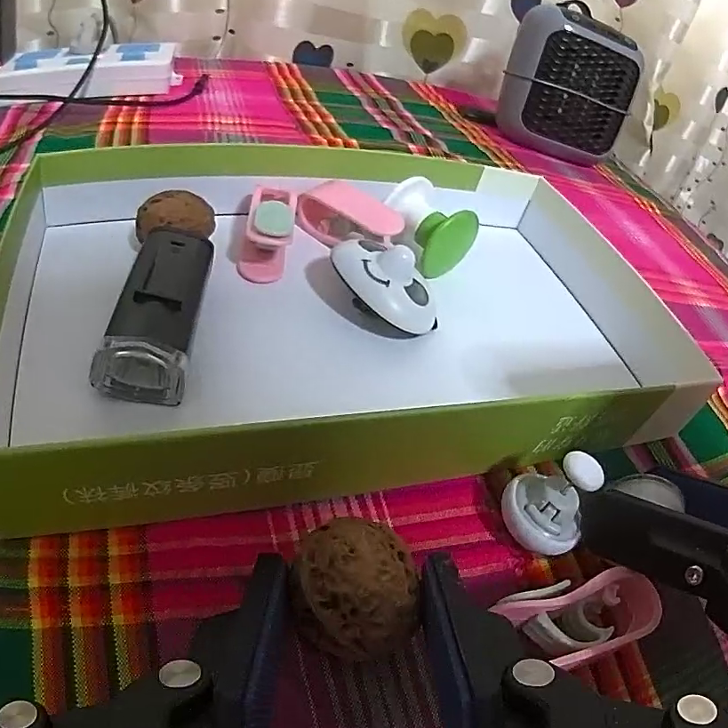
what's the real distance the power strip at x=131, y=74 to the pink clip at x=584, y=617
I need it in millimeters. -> about 406 mm
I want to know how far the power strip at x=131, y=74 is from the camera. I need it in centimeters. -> about 30.1 cm
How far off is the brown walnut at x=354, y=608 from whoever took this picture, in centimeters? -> about 10.4 cm
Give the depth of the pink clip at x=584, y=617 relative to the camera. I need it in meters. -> about 0.126 m
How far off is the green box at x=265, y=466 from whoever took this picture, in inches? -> about 4.8 in
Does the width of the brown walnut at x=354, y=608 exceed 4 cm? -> no
